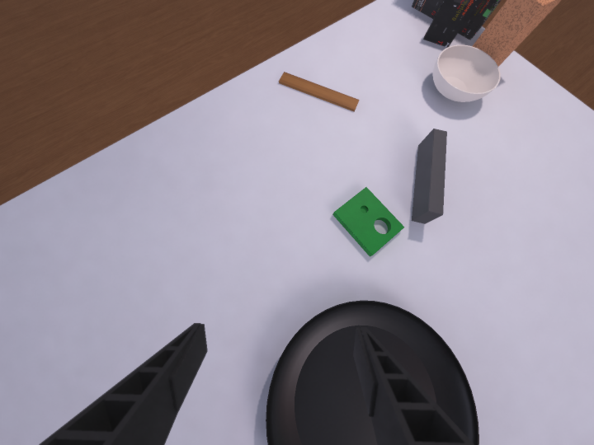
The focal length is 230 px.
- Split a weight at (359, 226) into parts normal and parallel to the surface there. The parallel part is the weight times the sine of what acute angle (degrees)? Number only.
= 0
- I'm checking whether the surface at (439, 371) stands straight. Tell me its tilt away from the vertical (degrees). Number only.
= 64
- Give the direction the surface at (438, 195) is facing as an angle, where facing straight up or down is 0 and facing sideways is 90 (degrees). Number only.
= 0
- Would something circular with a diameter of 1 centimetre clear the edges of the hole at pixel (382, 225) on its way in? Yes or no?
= yes
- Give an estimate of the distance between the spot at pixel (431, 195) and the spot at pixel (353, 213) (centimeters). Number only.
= 9
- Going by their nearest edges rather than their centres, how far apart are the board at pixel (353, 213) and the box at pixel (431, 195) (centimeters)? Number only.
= 2
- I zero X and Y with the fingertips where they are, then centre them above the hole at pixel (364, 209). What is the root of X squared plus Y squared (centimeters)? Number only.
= 16
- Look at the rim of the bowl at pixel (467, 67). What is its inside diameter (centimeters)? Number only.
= 9
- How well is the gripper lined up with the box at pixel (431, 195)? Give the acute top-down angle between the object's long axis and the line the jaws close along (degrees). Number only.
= 78
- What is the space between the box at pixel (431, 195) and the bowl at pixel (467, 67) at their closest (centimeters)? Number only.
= 8
